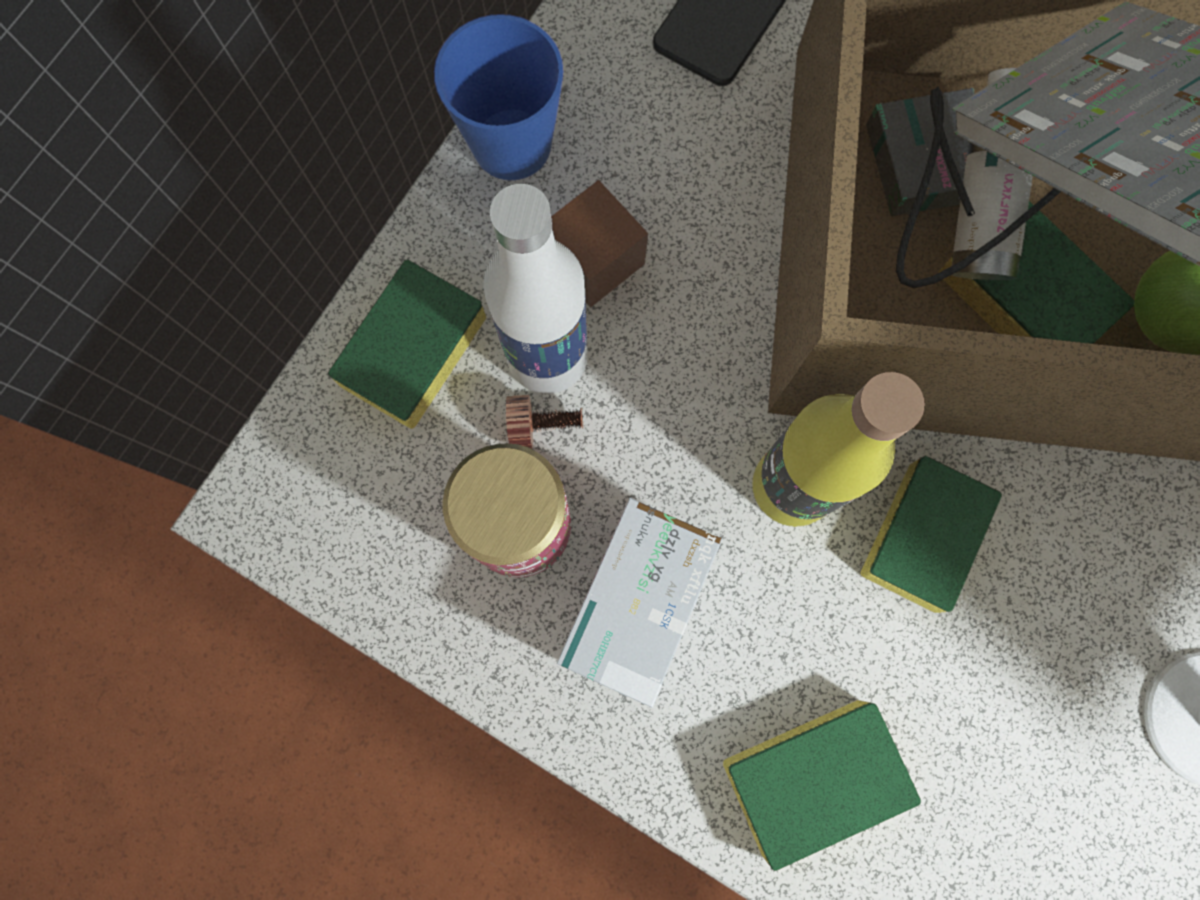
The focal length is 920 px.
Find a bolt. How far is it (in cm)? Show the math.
Position in the image: (533, 422)
Endpoints: (506, 422), (582, 422)
Span in pixels = 582 − 506 = 76 px
Real span ≈ 5.4 cm
Distance = focal length × real span / span in pixels = 920 × 5.4 / 76 = 65.4 cm
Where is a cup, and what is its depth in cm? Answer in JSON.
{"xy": [502, 90], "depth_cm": 70.2}
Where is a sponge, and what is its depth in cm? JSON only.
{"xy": [1047, 291], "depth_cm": 65.3}
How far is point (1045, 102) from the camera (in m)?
0.56
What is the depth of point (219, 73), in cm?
79.5
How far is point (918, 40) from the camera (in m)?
0.69
